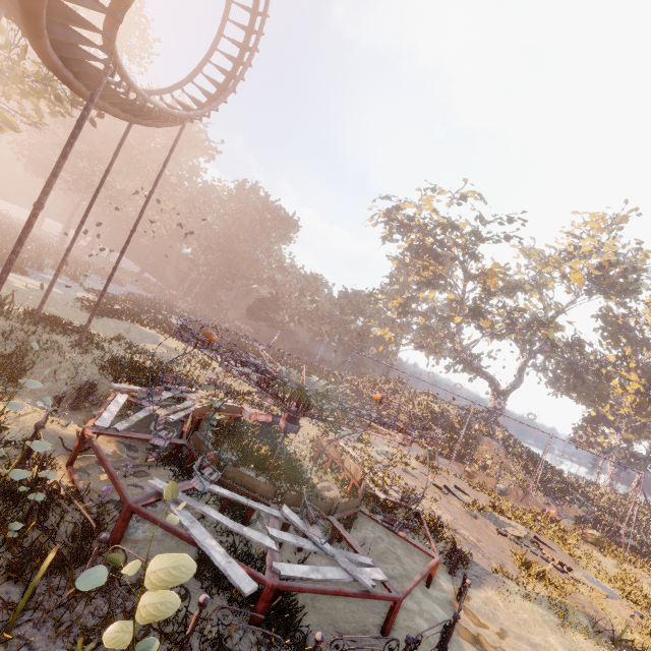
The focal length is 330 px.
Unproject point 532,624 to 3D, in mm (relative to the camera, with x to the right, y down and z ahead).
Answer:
(6225, 8978, 9789)

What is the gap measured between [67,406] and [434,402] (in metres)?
36.8

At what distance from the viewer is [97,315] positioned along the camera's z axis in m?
22.4

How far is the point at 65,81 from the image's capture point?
8508 millimetres

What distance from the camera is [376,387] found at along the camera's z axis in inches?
1796

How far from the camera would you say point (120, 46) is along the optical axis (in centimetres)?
5112

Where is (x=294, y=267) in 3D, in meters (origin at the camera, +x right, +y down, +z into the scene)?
(-6.65, -12.53, 69.75)

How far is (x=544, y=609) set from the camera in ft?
35.4

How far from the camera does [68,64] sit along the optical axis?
8.11m

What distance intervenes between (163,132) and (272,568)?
7377 cm

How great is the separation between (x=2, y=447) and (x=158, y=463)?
3737mm

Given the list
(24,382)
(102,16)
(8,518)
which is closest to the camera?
(8,518)

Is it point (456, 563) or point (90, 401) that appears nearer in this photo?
point (456, 563)

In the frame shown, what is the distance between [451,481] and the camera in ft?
77.9

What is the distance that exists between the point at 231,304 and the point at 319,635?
67.2 meters

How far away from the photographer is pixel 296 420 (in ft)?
38.8

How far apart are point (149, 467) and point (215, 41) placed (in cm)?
2116

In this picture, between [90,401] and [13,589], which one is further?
[90,401]

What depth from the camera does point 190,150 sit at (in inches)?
2511

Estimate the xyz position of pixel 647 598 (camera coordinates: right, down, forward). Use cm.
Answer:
(1592, 1350, 1609)

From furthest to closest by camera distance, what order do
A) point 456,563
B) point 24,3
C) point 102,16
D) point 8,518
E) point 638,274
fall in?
point 102,16
point 638,274
point 456,563
point 8,518
point 24,3

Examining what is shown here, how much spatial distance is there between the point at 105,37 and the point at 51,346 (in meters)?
11.8
